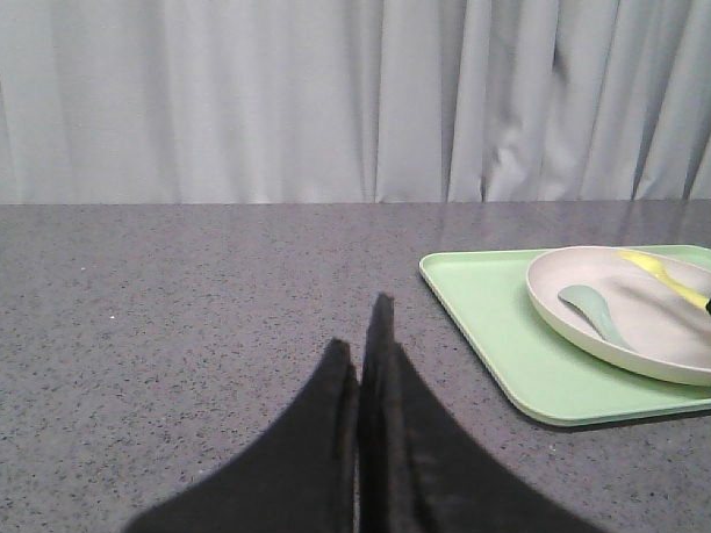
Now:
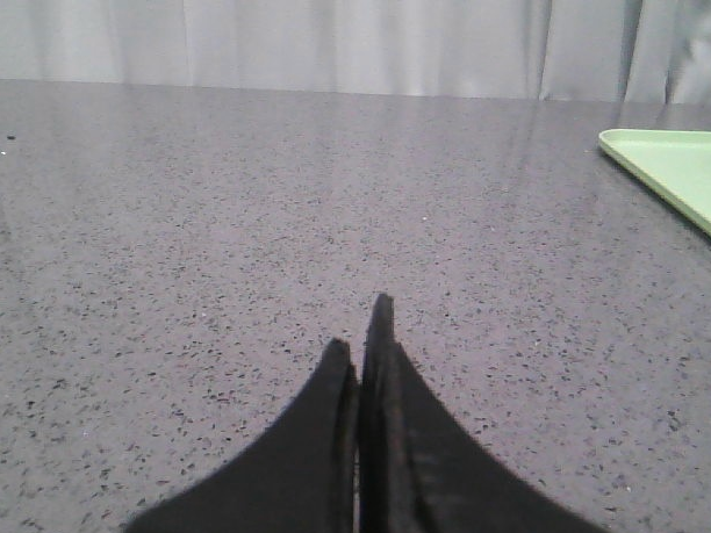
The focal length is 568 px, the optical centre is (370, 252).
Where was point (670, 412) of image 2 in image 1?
out of view
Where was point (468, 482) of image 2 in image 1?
on the gripper
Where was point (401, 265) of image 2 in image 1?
hidden
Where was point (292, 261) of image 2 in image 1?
[123, 473]
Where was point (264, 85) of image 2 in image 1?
[100, 194]
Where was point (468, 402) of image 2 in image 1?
out of view
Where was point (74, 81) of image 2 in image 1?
out of view
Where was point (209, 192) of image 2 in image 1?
[36, 374]
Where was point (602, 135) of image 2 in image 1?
[422, 262]
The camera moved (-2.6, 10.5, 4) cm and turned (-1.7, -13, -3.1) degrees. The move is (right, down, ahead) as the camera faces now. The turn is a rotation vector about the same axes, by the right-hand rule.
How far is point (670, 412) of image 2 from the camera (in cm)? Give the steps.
Match in image 1: out of view, so can't triangulate
Depth by eye ≈ 21.9 cm
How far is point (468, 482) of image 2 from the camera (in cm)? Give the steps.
Match in image 1: it moves with the camera, so can't triangulate
Depth by eye ≈ 6.9 cm
